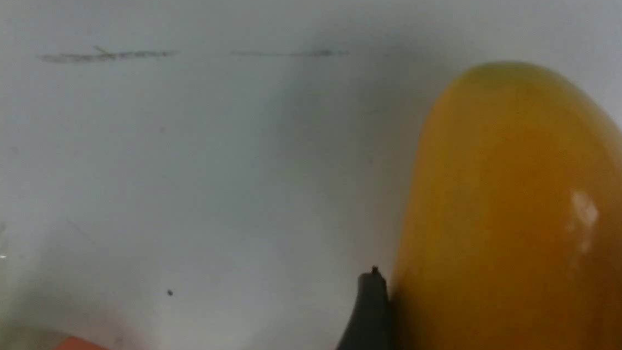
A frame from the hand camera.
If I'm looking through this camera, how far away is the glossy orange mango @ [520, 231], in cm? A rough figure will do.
Roughly 9 centimetres from the viewpoint.
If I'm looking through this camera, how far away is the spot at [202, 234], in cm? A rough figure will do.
Roughly 15 centimetres from the viewpoint.
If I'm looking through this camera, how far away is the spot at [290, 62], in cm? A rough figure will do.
Roughly 14 centimetres from the viewpoint.
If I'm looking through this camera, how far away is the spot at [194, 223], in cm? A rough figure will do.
Roughly 15 centimetres from the viewpoint.
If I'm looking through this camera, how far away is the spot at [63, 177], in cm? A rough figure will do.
Roughly 16 centimetres from the viewpoint.
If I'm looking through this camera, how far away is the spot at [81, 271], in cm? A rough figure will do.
Roughly 16 centimetres from the viewpoint.
